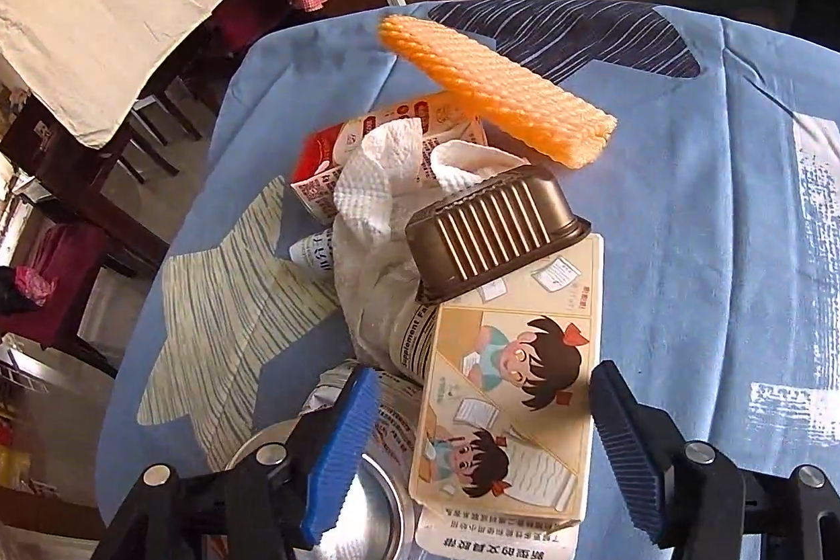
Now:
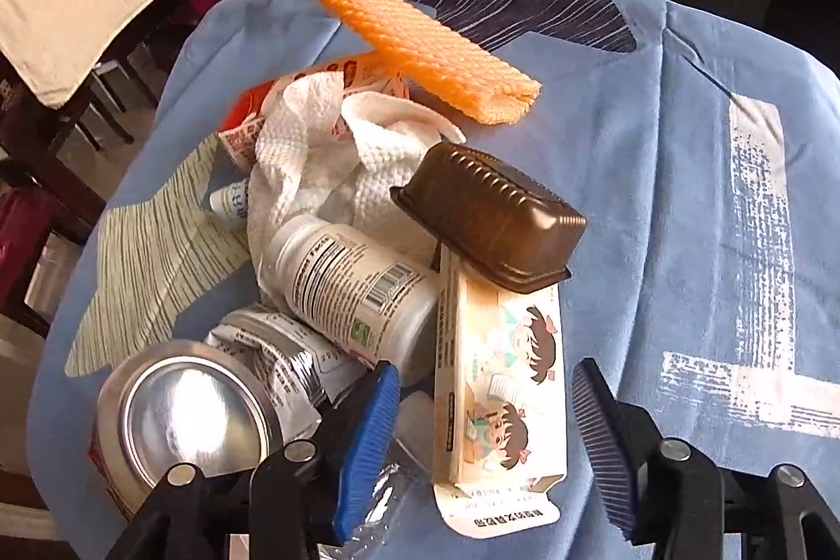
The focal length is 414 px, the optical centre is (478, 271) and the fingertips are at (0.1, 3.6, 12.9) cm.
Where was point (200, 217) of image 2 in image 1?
[275, 265]
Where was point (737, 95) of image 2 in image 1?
[799, 114]
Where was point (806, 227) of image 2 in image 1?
out of view
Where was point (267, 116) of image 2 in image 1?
[344, 165]
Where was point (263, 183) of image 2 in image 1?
[349, 237]
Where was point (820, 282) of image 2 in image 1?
out of view
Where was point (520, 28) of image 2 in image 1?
[583, 57]
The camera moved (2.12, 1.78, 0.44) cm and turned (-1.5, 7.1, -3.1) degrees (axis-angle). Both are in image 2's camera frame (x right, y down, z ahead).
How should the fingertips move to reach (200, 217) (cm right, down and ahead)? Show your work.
In image 1: (275, 265)
Lens distortion: too large to triangulate
Estimated depth ≈ 23.1 cm
Right of the camera ≈ -18.7 cm
Down from the camera ≈ -3.6 cm
Offset = (right, down, depth) - fingertips = (-18.7, -3.6, 23.1) - (0.1, 3.6, 12.9) = (-18.8, -7.2, 10.2) cm
Is that point where the fingertips would close? no
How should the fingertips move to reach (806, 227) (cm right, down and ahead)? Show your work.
In image 1: out of view, so can't triangulate
Estimated depth ≈ 18.1 cm
Right of the camera ≈ 18.8 cm
Down from the camera ≈ -2.5 cm
Offset = (right, down, depth) - fingertips = (18.8, -2.5, 18.1) - (0.1, 3.6, 12.9) = (18.7, -6.1, 5.2) cm
Is that point where the fingertips would close? no
